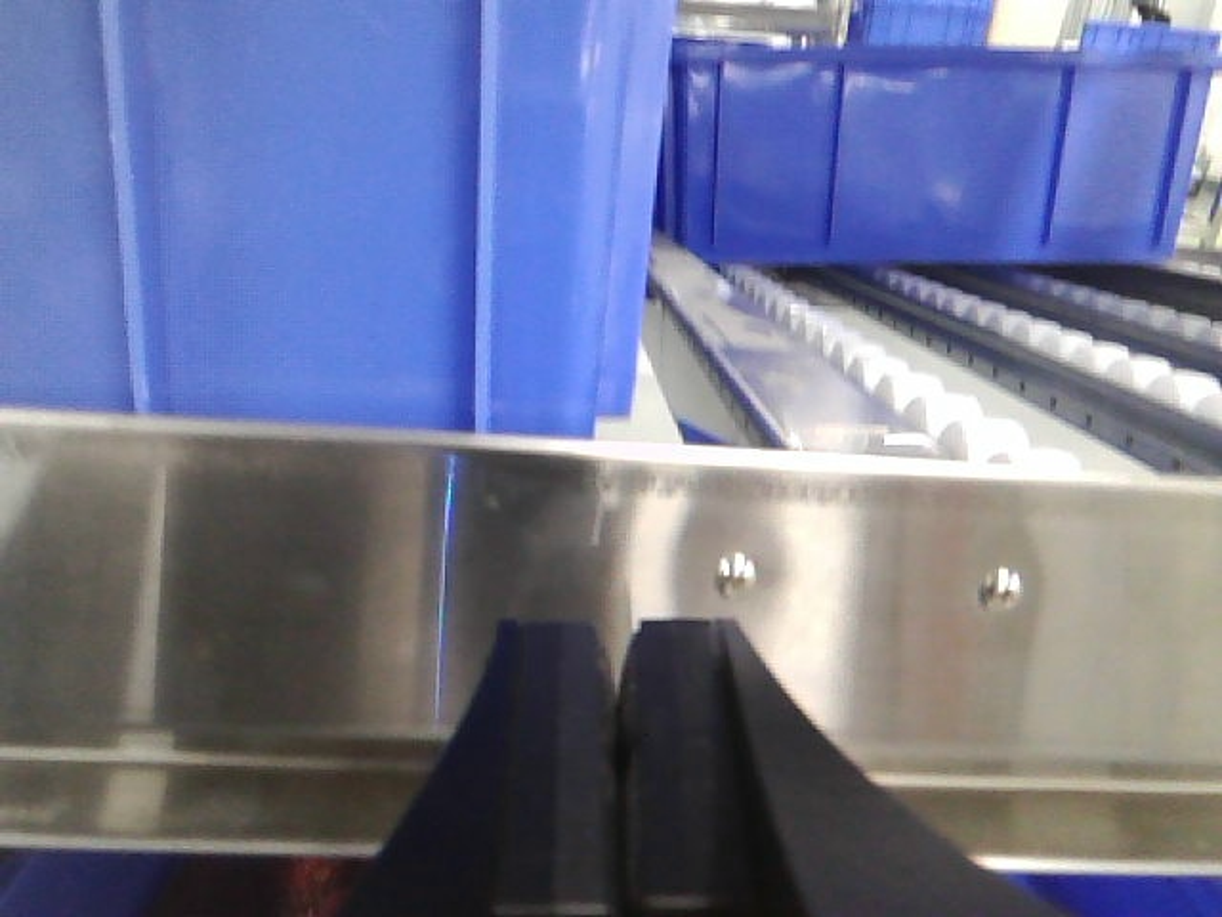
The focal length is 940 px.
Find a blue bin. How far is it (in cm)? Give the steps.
Position in the image: (808, 153)
Opposite edges: (934, 261), (940, 47)
Span in the image = sqrt((940 - 934)^2 + (261 - 47)^2) = 214 px
True span ≈ 16.9 cm
Depth = focal length * true span / span in the image = 940 * 16.9 / 214 = 74.2 cm
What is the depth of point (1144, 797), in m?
0.232
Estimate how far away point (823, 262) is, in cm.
80.0
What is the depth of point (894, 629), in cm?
21.9
